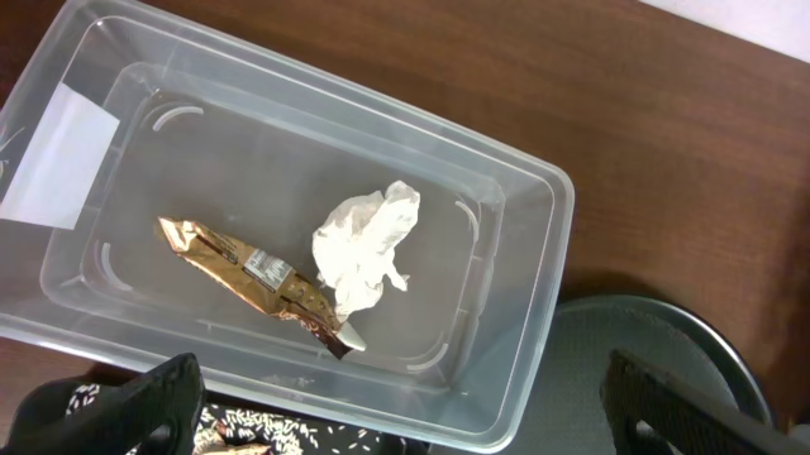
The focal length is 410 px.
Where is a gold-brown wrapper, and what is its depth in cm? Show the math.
Pixel: (251, 272)
Opposite edges: (173, 218), (337, 330)
Size in the image = sqrt((337 - 173)**2 + (330 - 218)**2) = 199 px
Actual size ~ 13.7 cm
Distance from the camera = focal length * actual size / size in the image = 410 * 13.7 / 199 = 28.2 cm
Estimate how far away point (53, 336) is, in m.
0.205
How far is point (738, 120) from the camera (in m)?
0.445
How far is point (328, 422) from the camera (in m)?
0.324
